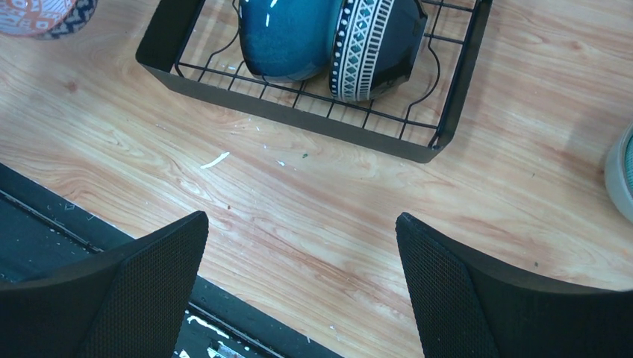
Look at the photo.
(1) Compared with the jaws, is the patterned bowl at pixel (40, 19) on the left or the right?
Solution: left
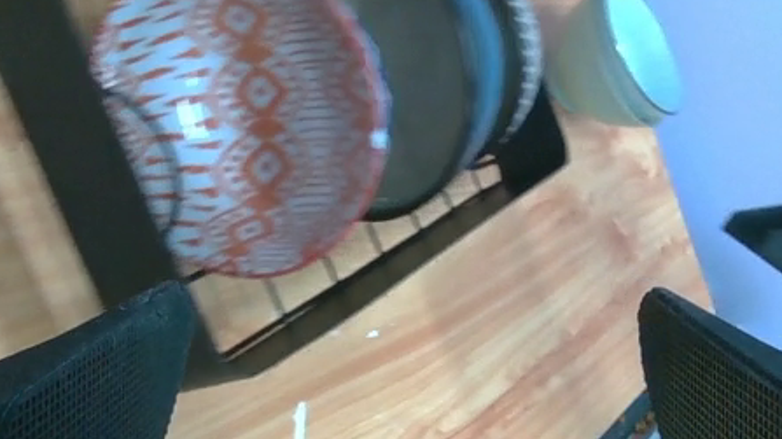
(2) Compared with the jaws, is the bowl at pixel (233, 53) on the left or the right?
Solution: left
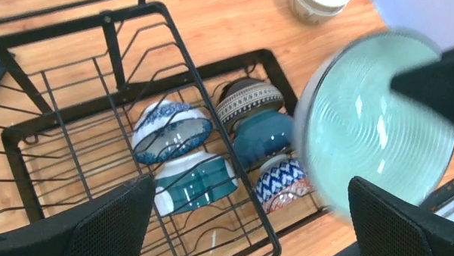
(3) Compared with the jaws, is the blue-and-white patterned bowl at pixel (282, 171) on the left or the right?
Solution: right
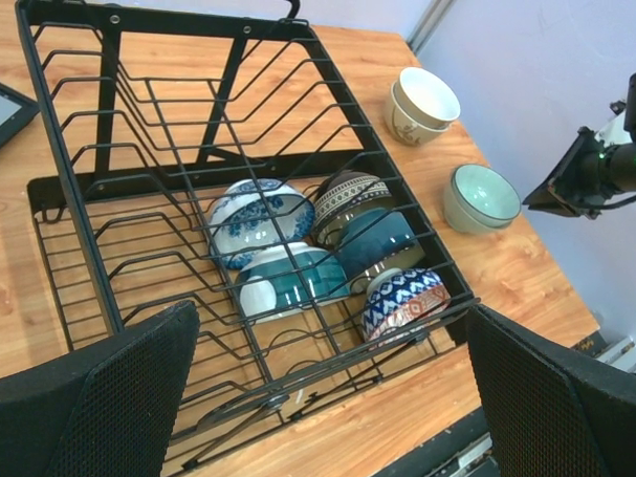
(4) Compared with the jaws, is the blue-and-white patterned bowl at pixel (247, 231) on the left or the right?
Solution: left
